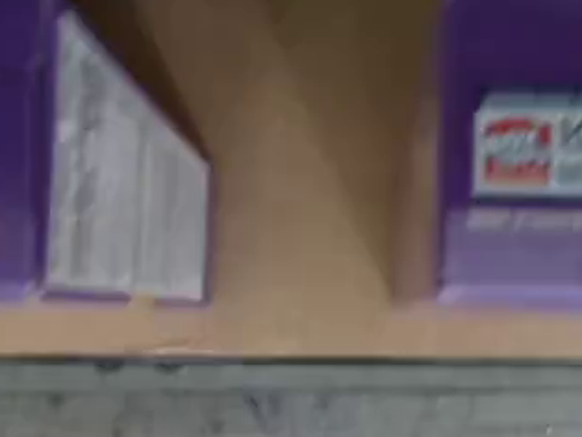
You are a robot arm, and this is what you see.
Q: Give me the depth of the spot at (327, 191).
A: The camera is separated from the spot at (327, 191) by 14.4in.
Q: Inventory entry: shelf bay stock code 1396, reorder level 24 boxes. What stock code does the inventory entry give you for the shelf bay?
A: The stock code for the shelf bay is 1396.
Q: How much distance separates the camera from the spot at (316, 187)?
A: From the viewpoint of this photo, the spot at (316, 187) is 14.4in away.
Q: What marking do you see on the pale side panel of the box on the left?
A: Blurry grey printed text
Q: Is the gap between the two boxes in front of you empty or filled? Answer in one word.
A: Empty
Q: What's the range from the camera to the spot at (123, 223)?
A: The spot at (123, 223) is at a depth of 8.8in.
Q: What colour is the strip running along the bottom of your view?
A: The strip along the bottom is grey.
Q: distance between the spot at (316, 187) and the spot at (123, 223)?
A: The straight-line distance between the spot at (316, 187) and the spot at (123, 223) is 5.8in.
